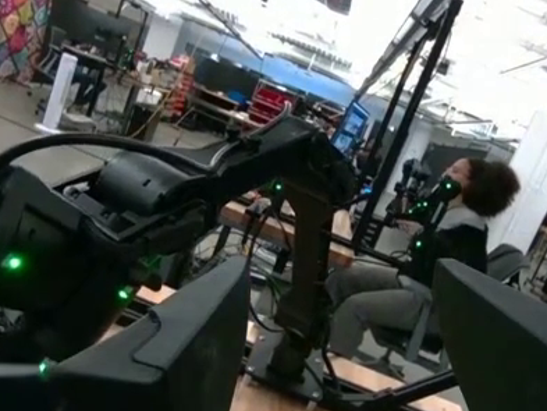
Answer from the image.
Question: Depth reading at the point at (x=153, y=259)?
Answer: 29.4 centimetres.

Question: Who's closer to the camera, the point at (x=151, y=280) or the point at (x=304, y=64)?
Answer: The point at (x=151, y=280).

Question: The point at (x=295, y=4) is how far from the point at (x=167, y=197)?
Answer: 546.2 centimetres.

Question: Which of the point at (x=295, y=4) and the point at (x=167, y=197) is at the greater distance from the camera?
Answer: The point at (x=295, y=4).

Question: Looking at this photo, what's the depth of the point at (x=107, y=50)?
Answer: 560.5 centimetres.

Question: Tell me how far into the scene the point at (x=223, y=304) sits, measured from the camera.
Answer: 8.2 centimetres.

Question: Between the point at (x=107, y=50) and the point at (x=153, y=259), what's the distance?
Answer: 596.5 centimetres.

